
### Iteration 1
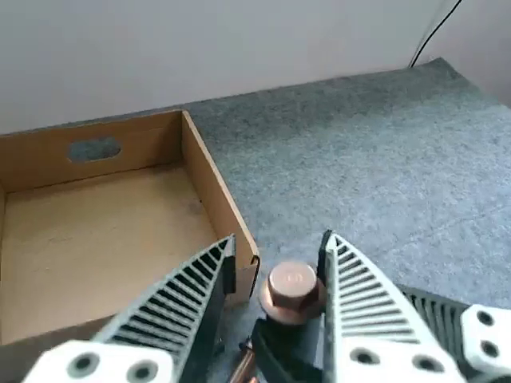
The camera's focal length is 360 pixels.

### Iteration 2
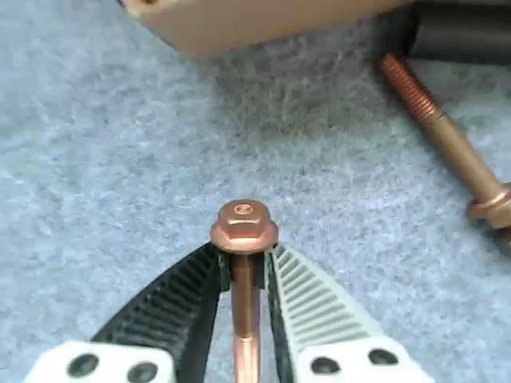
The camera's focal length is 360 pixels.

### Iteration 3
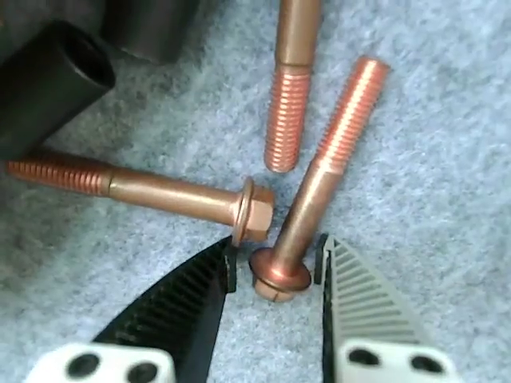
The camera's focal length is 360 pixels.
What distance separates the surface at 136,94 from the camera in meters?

Roughly 0.097 meters.

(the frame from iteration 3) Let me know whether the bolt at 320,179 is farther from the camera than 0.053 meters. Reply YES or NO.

YES.

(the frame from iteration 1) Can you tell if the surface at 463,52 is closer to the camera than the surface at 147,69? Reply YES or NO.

NO.

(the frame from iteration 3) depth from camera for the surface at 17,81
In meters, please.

Roughly 0.078 meters.

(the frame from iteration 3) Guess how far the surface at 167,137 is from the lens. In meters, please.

Roughly 0.103 meters.

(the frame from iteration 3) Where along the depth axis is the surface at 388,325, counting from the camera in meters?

Roughly 0.084 meters.

